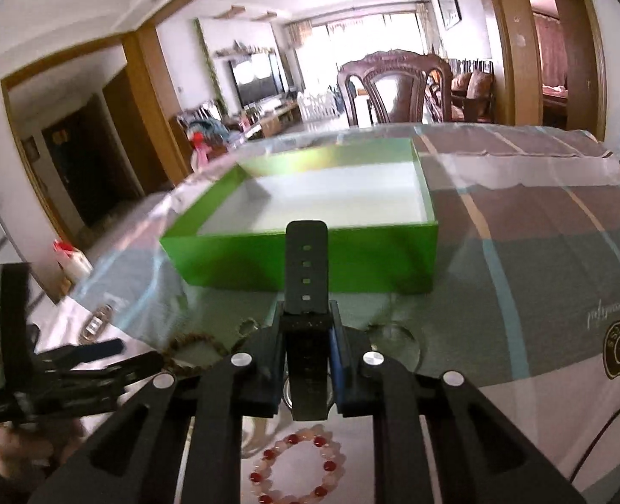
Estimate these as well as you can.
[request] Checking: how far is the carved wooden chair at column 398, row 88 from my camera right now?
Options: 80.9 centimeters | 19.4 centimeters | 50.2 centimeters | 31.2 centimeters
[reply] 80.9 centimeters
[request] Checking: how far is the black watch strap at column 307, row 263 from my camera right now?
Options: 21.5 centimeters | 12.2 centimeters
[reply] 12.2 centimeters
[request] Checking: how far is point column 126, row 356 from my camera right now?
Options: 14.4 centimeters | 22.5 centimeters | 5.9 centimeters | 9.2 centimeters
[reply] 22.5 centimeters
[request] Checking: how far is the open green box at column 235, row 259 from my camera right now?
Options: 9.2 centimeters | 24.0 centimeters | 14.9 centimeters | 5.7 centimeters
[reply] 24.0 centimeters
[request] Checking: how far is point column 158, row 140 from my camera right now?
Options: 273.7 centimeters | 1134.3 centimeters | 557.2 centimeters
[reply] 273.7 centimeters
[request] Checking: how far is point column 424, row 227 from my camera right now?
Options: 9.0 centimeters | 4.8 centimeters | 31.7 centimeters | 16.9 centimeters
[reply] 16.9 centimeters
